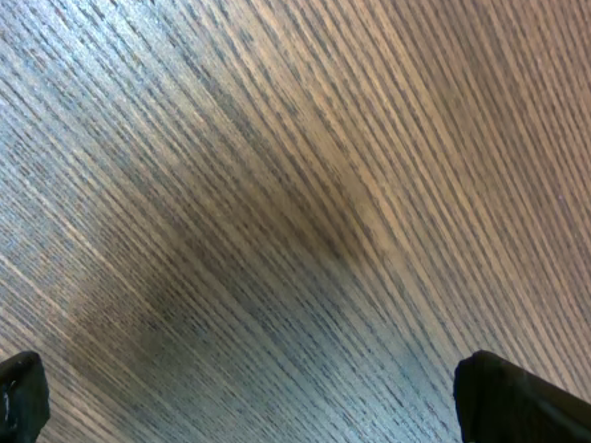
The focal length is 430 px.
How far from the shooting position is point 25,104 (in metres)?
0.088

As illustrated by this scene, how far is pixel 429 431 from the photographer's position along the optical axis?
0.452ft

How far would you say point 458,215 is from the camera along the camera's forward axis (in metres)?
0.122

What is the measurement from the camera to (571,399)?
7.4 centimetres

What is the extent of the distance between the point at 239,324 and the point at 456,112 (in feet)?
0.258

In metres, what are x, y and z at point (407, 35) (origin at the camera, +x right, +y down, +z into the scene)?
(0.027, -0.045, 0.106)

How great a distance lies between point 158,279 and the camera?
105 mm

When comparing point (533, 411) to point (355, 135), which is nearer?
point (533, 411)

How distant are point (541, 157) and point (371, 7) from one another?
0.207ft

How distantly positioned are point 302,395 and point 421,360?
3.7cm

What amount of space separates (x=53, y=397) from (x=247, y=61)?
9.6 cm

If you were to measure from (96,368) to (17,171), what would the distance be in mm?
52

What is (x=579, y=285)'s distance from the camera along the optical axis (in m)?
0.138

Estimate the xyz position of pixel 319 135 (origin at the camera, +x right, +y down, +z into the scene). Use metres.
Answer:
(0.006, -0.021, 0.107)

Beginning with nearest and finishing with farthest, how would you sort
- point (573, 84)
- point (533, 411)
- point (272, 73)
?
1. point (533, 411)
2. point (272, 73)
3. point (573, 84)

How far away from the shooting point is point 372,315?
0.123 metres

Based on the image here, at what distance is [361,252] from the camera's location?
0.384ft

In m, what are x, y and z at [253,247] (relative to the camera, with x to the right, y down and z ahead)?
(-0.011, 0.007, 0.109)

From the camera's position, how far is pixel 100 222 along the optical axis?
0.098 metres

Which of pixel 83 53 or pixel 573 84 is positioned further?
pixel 573 84

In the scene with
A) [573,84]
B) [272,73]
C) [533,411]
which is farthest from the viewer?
[573,84]

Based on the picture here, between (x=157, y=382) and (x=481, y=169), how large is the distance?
0.340 feet
